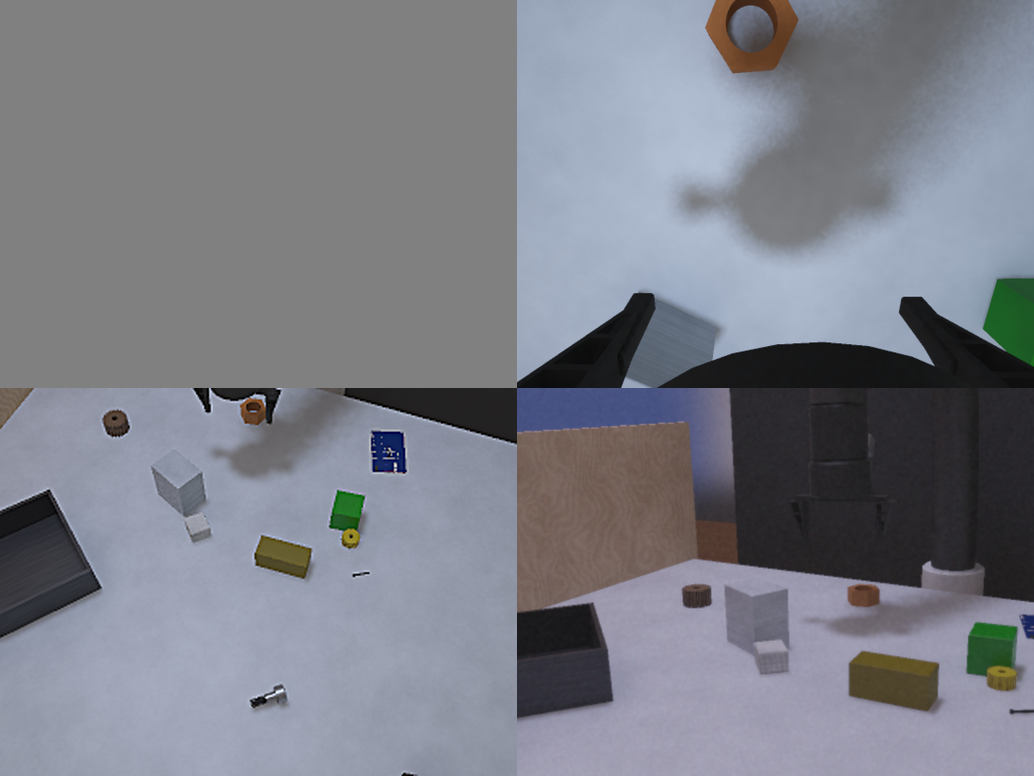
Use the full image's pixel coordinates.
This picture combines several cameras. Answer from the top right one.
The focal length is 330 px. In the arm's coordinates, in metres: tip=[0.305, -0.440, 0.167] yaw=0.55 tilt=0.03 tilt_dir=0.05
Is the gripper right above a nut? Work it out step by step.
Nut: pixel (759, 59)
Spot straight below the gripper: (760, 212)
Offset right in the image ≈ -0.003 m
Offset up in the image ≈ 0.085 m
Image right, in the arm's axes = (cos(yaw), sin(yaw)) = (cos(0.55), sin(0.55)) = (0.853, 0.523)
Image up, in the arm's axes = (-sin(yaw), cos(yaw)) = (-0.523, 0.853)
Move = offset right · image right + offset up · image up = -0.003 · (0.853, 0.523) + 0.085 · (-0.523, 0.853) = (-0.047, 0.071) m
Goal = tip + move = (0.305, -0.440) + (-0.047, 0.071) = (0.258, -0.369) m
Length of the move = √((-0.047)² + 0.071²) = 0.085 m
Lined up (within 0.02 m)? 0.085 ≥ 0.02, so no
